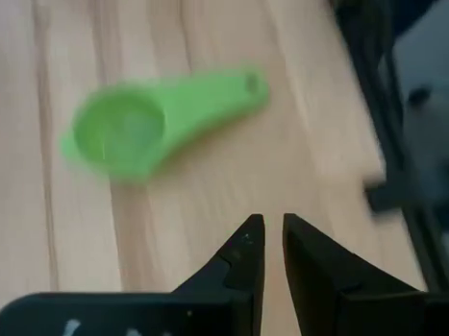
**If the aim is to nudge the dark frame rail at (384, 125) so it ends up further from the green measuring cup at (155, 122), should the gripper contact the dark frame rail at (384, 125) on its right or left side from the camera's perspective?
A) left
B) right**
A

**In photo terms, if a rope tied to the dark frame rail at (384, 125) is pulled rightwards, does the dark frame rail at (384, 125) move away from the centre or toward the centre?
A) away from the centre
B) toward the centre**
A

